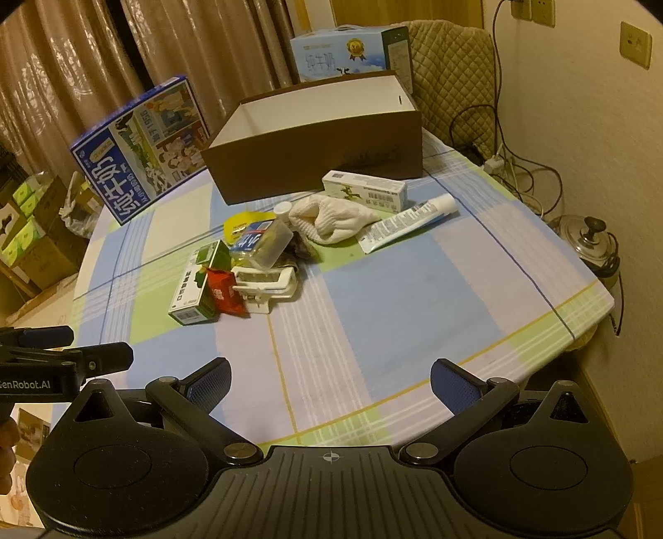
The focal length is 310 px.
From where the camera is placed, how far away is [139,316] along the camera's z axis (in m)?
0.402

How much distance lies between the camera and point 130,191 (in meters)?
0.544

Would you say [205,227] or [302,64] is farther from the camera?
[302,64]

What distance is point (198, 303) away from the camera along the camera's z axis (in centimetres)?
33.8

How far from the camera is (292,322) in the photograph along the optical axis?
34.3 cm

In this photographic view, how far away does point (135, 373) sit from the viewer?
340 millimetres

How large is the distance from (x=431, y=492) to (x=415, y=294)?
299 mm

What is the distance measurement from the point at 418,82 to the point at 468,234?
2.088 ft

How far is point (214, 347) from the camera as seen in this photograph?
1.124ft

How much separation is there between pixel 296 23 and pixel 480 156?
1033mm

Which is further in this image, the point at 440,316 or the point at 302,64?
the point at 302,64

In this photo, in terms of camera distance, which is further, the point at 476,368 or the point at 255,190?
the point at 255,190

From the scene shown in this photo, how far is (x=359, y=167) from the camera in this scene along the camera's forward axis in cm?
45.4

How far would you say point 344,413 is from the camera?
26.8 centimetres

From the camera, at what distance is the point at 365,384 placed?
28.2cm

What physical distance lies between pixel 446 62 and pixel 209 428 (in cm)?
102.6

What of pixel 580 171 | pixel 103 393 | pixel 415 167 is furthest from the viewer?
pixel 580 171

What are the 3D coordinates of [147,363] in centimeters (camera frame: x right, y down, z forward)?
(-24.1, 10.1, 34.6)

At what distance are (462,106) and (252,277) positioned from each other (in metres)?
0.889

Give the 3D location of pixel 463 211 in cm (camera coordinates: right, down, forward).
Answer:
(18.3, -10.4, 39.8)

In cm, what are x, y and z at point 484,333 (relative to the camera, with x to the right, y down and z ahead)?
(15.5, 4.7, 28.6)

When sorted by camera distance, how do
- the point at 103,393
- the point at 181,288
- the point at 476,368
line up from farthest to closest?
the point at 181,288, the point at 476,368, the point at 103,393

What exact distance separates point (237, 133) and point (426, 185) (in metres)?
0.393
